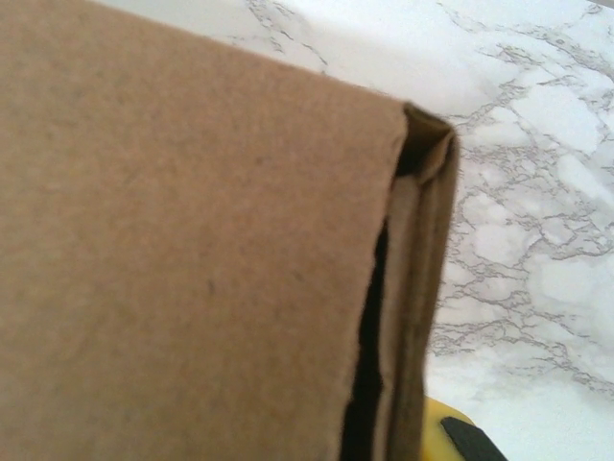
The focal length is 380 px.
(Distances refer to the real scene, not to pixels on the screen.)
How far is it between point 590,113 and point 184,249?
0.926 feet

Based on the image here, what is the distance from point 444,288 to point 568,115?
0.145 m

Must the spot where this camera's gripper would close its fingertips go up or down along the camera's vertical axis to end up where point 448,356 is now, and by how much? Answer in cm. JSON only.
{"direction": "down", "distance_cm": 2.6}

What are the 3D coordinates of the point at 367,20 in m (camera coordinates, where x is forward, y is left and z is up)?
(0.238, -0.039, 0.135)

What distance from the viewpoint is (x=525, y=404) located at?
186mm

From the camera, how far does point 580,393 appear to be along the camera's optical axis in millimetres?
191

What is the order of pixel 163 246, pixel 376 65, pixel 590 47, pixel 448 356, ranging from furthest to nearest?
pixel 590 47
pixel 376 65
pixel 448 356
pixel 163 246

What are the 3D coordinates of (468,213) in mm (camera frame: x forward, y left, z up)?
(210, -90, 11)

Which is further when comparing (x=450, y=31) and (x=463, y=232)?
(x=450, y=31)

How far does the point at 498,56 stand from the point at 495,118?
48mm

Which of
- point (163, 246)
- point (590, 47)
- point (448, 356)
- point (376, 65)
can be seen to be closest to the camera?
point (163, 246)

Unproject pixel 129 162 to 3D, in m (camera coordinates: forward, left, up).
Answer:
(0.058, 0.027, 0.011)

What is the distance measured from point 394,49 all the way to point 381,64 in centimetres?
1.6

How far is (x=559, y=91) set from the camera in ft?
0.792

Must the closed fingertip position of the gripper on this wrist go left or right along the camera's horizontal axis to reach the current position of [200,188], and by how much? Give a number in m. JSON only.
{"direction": "left", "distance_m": 0.017}

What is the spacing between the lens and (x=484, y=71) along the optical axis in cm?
23.8

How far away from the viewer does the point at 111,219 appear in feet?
0.184

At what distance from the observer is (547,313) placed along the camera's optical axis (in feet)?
0.657

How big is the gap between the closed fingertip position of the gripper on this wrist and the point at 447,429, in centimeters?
4.0

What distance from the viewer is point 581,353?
19.7cm

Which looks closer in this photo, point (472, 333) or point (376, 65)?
point (472, 333)

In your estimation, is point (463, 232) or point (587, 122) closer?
point (463, 232)

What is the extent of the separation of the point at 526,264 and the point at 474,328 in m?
0.049

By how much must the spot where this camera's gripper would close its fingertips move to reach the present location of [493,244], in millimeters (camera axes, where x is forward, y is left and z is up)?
(114, -102, 30)

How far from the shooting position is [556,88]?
24.2cm

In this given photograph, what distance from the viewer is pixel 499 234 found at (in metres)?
0.209

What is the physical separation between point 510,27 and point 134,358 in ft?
0.984
